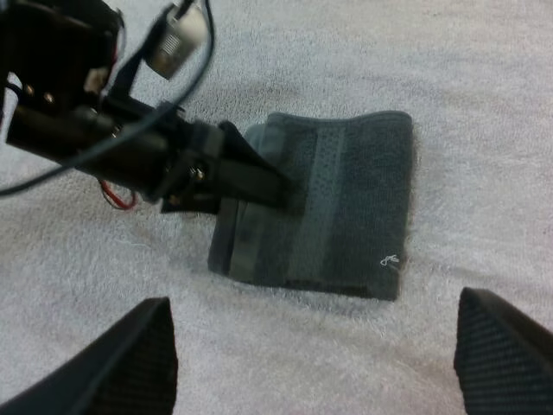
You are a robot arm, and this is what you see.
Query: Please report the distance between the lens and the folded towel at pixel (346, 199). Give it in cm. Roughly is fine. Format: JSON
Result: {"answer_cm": 43}
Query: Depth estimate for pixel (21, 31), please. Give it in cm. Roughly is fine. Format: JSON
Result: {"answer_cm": 27}
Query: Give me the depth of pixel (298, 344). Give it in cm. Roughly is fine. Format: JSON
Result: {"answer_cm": 39}
